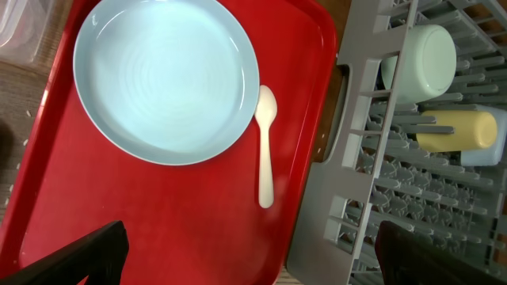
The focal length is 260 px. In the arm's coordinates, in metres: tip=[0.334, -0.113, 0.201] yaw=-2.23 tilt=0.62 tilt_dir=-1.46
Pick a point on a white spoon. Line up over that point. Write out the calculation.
White spoon: pixel (266, 146)
Spot straight below the gripper: (165, 166)
Gap right in the picture ≈ 0.124 m
Gap up in the picture ≈ 0.021 m
Picture right, in the arm's axes = (cos(yaw), sin(yaw)) = (cos(-2.23), sin(-2.23)) = (-0.612, -0.790)
Picture up, in the arm's axes = (-sin(yaw), cos(yaw)) = (0.790, -0.612)
Move = gap right × picture right + gap up × picture up = 0.124 × (-0.612, -0.790) + 0.021 × (0.790, -0.612) = (-0.059, -0.111) m
Goal = tip + move = (0.334, -0.113) + (-0.059, -0.111) = (0.275, -0.224) m
Distance to move = √((-0.059)² + (-0.111)²) = 0.126 m
Lined up to begin with (within 0.02 m)? 0.126 ≥ 0.02, so no
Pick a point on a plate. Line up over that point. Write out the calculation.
Plate: pixel (165, 79)
Spot straight below the gripper: (165, 166)
Gap right in the picture ≈ 0.001 m
Gap up in the picture ≈ 0.095 m
Picture right, in the arm's axes = (cos(yaw), sin(yaw)) = (cos(-2.23), sin(-2.23)) = (-0.612, -0.790)
Picture up, in the arm's axes = (-sin(yaw), cos(yaw)) = (0.790, -0.612)
Move = gap right × picture right + gap up × picture up = 0.001 × (-0.612, -0.790) + 0.095 × (0.790, -0.612) = (0.074, -0.059) m
Goal = tip + move = (0.334, -0.113) + (0.074, -0.059) = (0.408, -0.172) m
Distance to move = √(0.074² + (-0.059)²) = 0.095 m
Lined up to begin with (within 0.02 m)? 0.095 ≥ 0.02, so no
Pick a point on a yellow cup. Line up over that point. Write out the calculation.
Yellow cup: pixel (459, 130)
Spot straight below the gripper: (165, 166)
Gap right in the picture ≈ 0.406 m
Gap up in the picture ≈ 0.045 m
Picture right, in the arm's axes = (cos(yaw), sin(yaw)) = (cos(-2.23), sin(-2.23)) = (-0.612, -0.790)
Picture up, in the arm's axes = (-sin(yaw), cos(yaw)) = (0.790, -0.612)
Move = gap right × picture right + gap up × picture up = 0.406 × (-0.612, -0.790) + 0.045 × (0.790, -0.612) = (-0.213, -0.348) m
Goal = tip + move = (0.334, -0.113) + (-0.213, -0.348) = (0.121, -0.461) m
Distance to move = √((-0.213)² + (-0.348)²) = 0.408 m
Lined up to begin with (within 0.02 m)? 0.408 ≥ 0.02, so no
